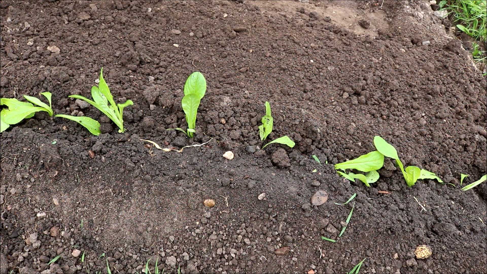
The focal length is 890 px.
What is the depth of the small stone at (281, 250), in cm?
131.3
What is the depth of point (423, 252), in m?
1.330
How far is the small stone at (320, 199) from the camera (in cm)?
134.7
